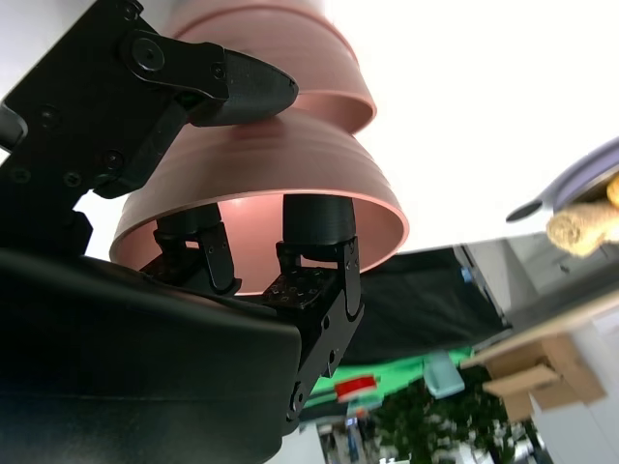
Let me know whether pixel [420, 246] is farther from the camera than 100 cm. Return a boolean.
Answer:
False
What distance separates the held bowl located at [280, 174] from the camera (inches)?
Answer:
About 4.6 in
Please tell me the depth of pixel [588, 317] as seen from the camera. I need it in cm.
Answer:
About 155.1 cm
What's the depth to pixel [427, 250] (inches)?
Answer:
About 39.6 in
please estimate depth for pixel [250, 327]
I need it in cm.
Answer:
About 7.8 cm
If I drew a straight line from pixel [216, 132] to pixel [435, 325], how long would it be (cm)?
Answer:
About 91.5 cm
